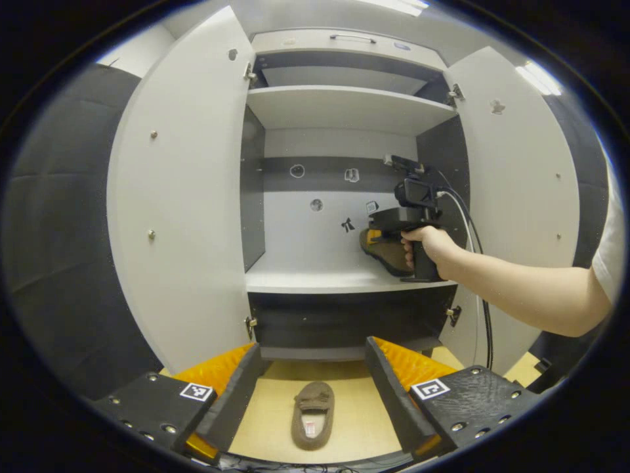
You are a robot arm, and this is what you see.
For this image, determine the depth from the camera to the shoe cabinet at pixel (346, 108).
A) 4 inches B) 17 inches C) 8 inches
B)
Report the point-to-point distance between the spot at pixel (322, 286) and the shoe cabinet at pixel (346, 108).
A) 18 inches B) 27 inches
A)
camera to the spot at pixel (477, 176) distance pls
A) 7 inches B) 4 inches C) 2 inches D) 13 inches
D)
